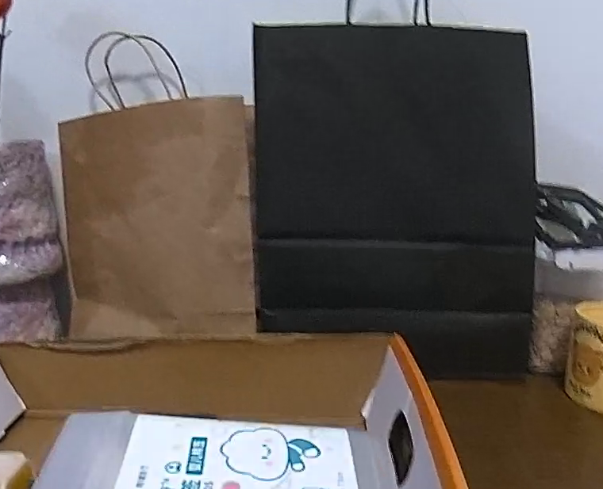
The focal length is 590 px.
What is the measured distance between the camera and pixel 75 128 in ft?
1.949

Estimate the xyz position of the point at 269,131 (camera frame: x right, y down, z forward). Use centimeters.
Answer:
(-2.6, -10.1, 51.8)

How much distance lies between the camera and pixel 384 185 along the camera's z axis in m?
0.517

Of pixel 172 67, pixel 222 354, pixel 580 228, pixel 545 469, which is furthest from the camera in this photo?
pixel 172 67

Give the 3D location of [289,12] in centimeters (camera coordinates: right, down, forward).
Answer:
(-0.5, -25.2, 60.3)

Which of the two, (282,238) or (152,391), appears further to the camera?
(282,238)

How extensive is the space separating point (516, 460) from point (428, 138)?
0.907 ft

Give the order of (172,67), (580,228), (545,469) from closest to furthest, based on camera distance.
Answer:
(545,469) < (580,228) < (172,67)

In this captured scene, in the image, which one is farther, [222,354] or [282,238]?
[282,238]

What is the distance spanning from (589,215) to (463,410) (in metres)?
0.263

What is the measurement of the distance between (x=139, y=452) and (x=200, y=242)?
1.500 ft

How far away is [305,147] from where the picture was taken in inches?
20.43

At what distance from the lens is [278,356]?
0.425m

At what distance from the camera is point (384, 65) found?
508 mm

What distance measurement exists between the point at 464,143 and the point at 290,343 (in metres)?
0.240

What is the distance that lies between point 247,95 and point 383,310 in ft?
0.879

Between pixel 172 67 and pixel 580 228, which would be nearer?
pixel 580 228

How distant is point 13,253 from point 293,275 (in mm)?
277

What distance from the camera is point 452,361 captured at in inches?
20.78

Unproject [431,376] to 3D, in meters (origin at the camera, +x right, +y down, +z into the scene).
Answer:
(0.122, 0.117, 0.530)

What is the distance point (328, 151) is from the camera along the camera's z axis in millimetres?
518

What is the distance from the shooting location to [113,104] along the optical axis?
0.624m

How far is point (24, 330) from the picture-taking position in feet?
1.840
